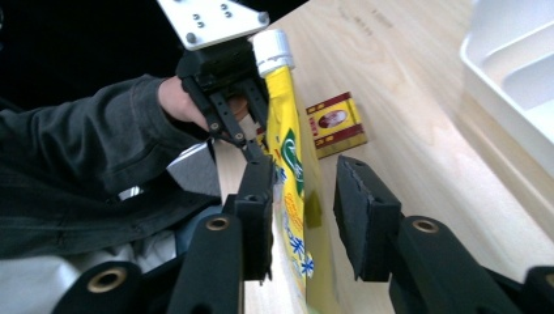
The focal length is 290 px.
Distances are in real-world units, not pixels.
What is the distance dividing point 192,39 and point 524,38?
249mm

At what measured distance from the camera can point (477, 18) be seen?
23.4 cm

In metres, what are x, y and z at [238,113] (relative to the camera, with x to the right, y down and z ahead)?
(-0.040, -0.046, 0.297)

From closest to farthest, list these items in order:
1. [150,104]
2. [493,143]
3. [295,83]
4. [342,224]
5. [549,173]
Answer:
[342,224], [549,173], [493,143], [150,104], [295,83]

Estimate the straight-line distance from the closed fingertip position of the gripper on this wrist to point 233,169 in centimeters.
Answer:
26.7

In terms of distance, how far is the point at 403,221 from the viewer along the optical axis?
70mm

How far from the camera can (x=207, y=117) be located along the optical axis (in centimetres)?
25.0

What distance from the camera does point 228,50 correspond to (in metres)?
0.227

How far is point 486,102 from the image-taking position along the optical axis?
0.247 meters

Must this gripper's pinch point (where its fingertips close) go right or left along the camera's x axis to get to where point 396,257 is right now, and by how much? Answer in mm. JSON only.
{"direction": "right", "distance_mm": 20}

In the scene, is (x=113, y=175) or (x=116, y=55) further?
(x=116, y=55)

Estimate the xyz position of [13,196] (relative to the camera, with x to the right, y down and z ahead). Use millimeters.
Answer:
(-327, 50, 351)

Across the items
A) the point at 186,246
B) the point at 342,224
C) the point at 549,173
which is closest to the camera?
the point at 342,224

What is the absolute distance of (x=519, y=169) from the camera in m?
0.232

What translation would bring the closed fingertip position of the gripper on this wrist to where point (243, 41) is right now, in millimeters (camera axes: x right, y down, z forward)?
(-36, -101, 120)

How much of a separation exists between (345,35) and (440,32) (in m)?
0.121

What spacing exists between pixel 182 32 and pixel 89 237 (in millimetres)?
323

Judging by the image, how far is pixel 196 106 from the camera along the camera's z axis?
259 mm

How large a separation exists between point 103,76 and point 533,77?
1.313 meters

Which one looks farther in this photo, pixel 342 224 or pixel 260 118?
pixel 260 118

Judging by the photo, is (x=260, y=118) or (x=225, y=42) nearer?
(x=225, y=42)

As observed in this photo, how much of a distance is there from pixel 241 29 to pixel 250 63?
0.053m

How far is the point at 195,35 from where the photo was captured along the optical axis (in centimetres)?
20.4

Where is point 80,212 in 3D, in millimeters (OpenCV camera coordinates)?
(-283, 80, 406)

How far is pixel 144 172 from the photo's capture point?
0.421 m

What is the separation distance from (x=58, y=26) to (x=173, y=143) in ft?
3.117

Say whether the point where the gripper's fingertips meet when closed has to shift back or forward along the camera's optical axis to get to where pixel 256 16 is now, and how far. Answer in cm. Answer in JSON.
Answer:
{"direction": "forward", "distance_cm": 9.7}
